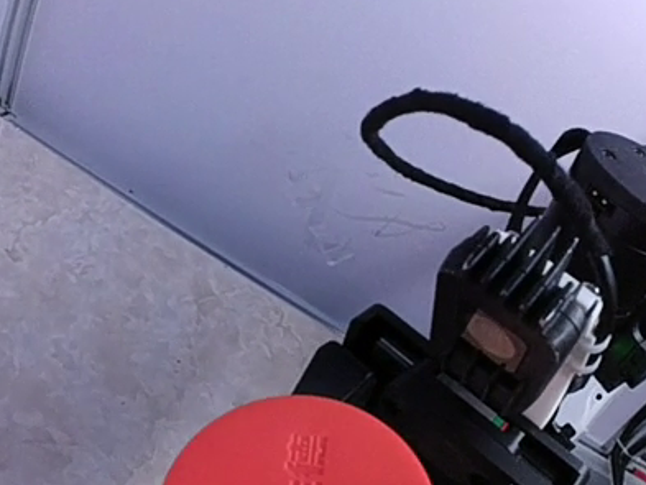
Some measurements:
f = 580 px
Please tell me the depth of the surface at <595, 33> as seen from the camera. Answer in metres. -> 0.526m.
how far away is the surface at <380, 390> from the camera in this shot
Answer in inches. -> 7.6in.
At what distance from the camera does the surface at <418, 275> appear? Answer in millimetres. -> 703mm.
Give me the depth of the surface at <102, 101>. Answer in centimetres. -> 72.2cm.
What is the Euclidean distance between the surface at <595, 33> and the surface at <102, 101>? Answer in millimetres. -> 606mm.
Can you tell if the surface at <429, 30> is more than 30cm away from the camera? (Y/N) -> Y.
